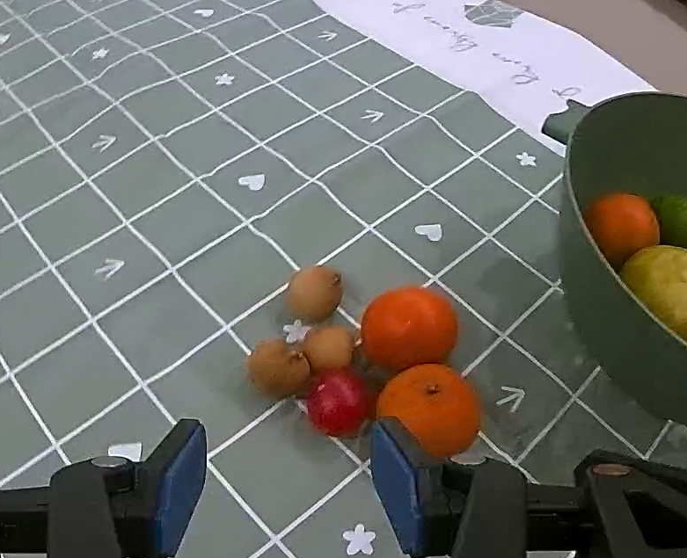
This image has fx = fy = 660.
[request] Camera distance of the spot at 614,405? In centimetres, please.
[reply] about 30.0 centimetres
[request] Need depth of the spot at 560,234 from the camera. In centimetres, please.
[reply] about 29.4 centimetres
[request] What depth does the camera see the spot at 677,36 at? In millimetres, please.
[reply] about 545 millimetres
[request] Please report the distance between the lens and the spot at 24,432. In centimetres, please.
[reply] about 26.9 centimetres
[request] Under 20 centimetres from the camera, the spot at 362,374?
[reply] no
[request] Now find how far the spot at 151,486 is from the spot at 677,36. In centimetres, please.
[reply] about 62.8 centimetres
